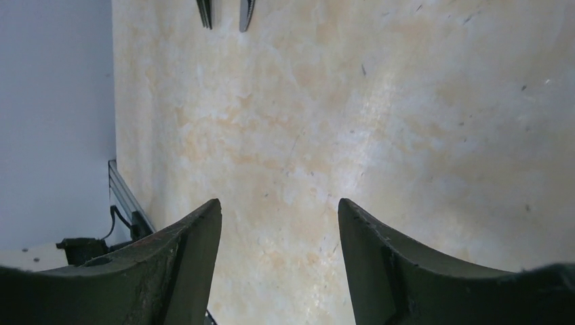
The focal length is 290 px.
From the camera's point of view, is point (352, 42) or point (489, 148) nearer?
point (489, 148)

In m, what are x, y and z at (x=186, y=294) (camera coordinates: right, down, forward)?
(-0.033, 0.043, 0.096)

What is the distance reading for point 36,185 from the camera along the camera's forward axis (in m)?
0.648

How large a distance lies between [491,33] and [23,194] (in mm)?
856

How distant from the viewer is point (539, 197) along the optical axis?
129 millimetres

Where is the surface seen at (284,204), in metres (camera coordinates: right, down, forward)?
(-0.003, 0.035, 0.258)

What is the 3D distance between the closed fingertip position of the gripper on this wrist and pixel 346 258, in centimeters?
4.1

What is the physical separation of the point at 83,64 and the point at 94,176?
0.891 ft

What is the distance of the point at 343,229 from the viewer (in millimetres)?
140

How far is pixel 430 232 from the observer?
0.166 meters

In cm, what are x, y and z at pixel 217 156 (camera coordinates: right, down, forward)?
(-8.0, -1.0, 33.2)

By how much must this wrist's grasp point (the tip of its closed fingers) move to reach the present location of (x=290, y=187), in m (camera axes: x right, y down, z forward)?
(0.006, -0.001, 0.100)

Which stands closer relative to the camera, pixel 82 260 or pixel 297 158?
pixel 297 158

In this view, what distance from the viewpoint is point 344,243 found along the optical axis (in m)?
0.137

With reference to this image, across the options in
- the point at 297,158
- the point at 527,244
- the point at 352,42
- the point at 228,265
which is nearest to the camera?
the point at 527,244

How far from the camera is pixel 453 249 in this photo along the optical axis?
0.158 m

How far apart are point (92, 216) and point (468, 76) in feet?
2.897

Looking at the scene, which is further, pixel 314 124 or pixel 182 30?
pixel 182 30

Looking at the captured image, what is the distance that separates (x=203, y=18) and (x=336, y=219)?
242 mm

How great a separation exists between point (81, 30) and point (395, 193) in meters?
0.676

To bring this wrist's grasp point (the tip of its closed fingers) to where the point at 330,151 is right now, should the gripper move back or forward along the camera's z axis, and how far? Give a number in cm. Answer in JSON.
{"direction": "forward", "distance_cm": 6.3}

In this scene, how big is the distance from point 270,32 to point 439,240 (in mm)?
197

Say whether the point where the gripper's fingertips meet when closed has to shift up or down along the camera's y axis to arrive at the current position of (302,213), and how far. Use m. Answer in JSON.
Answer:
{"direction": "down", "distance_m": 0.020}

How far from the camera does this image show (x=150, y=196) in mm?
529

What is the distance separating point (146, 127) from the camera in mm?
496

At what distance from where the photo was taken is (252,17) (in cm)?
25.5

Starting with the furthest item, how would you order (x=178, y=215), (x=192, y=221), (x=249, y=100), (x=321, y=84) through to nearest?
(x=178, y=215), (x=249, y=100), (x=321, y=84), (x=192, y=221)
